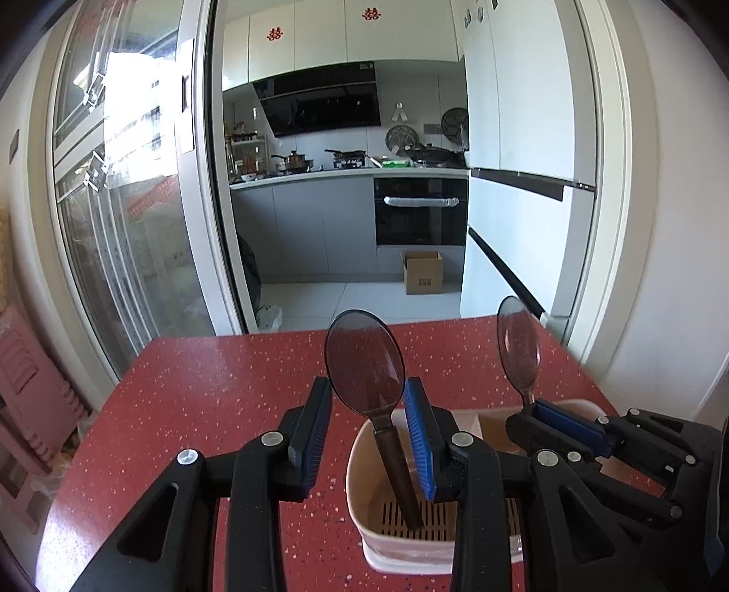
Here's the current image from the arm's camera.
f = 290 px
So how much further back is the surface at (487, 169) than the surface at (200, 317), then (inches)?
12.6 inches

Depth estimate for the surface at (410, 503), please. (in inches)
4.8 inches

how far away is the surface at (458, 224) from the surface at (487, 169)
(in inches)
33.0 inches

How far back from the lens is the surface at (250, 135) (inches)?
76.2 inches

